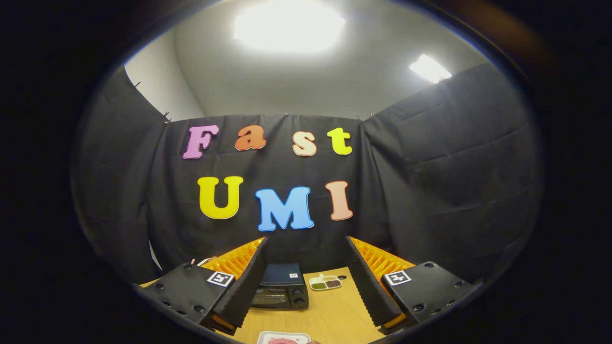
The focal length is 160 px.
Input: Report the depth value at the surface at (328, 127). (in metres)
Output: 1.35m
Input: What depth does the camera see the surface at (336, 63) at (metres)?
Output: 1.90m
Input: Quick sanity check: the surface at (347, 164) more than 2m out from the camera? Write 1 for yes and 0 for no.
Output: 0
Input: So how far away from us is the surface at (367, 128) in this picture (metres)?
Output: 1.33m
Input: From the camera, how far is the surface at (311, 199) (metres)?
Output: 1.03m
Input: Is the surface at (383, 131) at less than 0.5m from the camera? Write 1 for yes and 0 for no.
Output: 0
